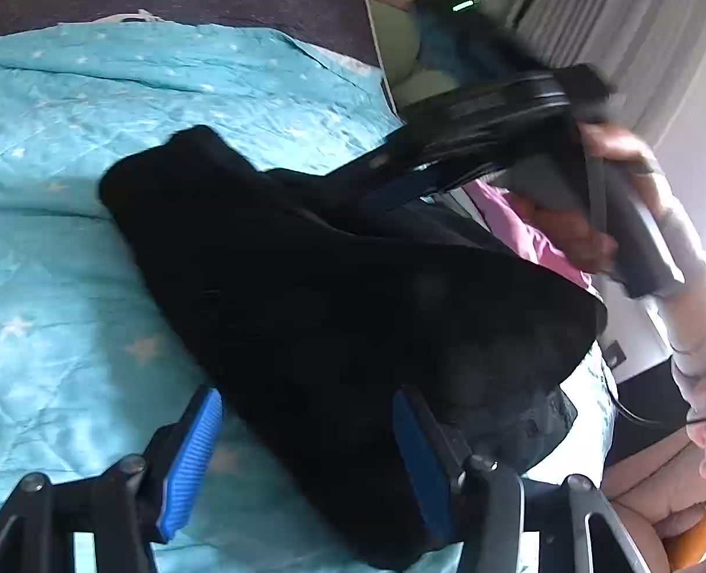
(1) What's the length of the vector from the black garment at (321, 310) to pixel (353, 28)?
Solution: 118.0 centimetres
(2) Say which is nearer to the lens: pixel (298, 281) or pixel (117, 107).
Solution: pixel (298, 281)
